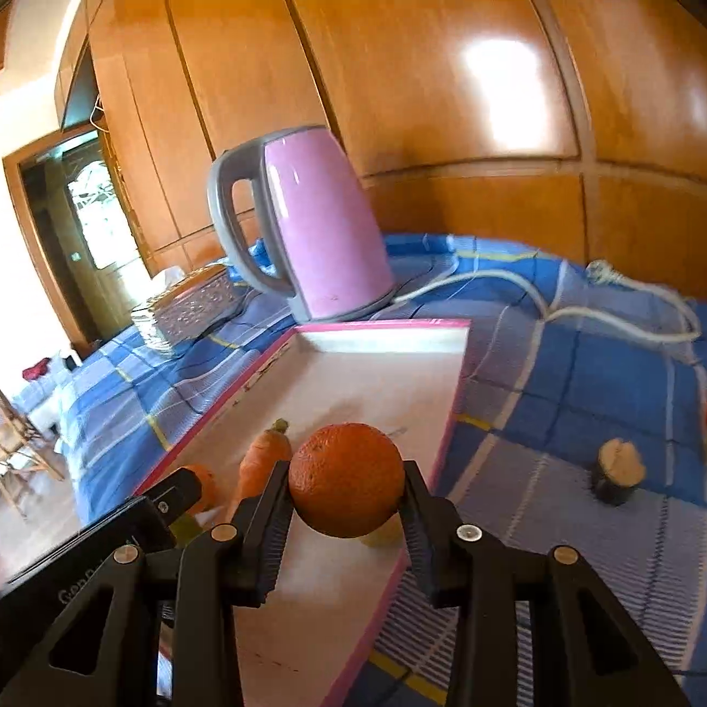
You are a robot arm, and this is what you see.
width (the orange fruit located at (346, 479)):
37 mm
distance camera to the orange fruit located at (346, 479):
95 mm
